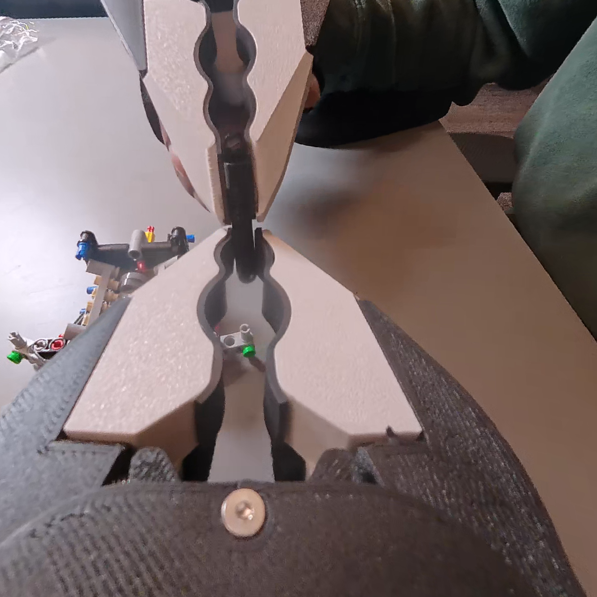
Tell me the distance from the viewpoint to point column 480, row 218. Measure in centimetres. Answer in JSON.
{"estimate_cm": 27.8}

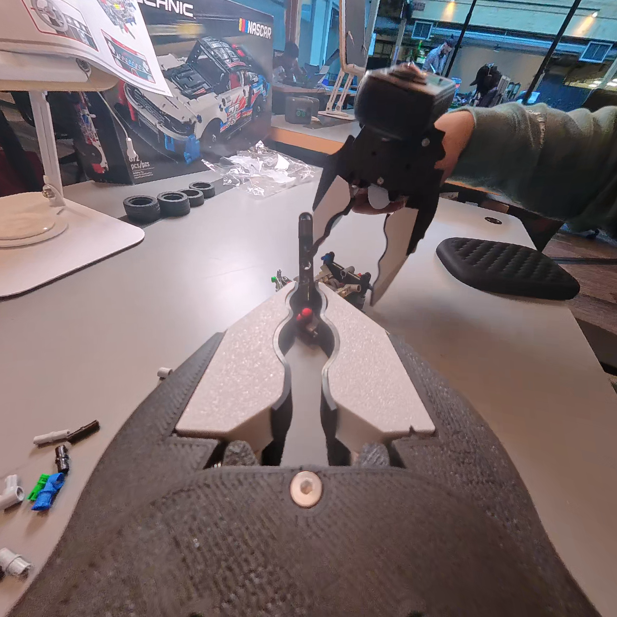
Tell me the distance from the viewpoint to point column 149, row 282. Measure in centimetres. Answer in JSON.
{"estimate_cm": 28.1}

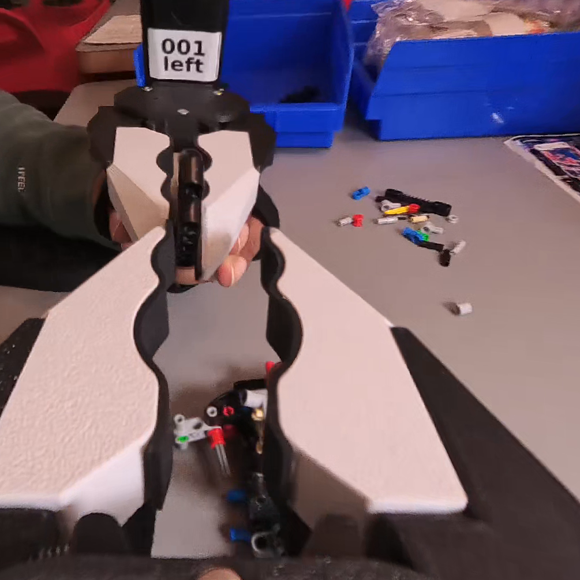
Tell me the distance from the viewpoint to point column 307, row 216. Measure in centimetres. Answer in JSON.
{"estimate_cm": 40.4}

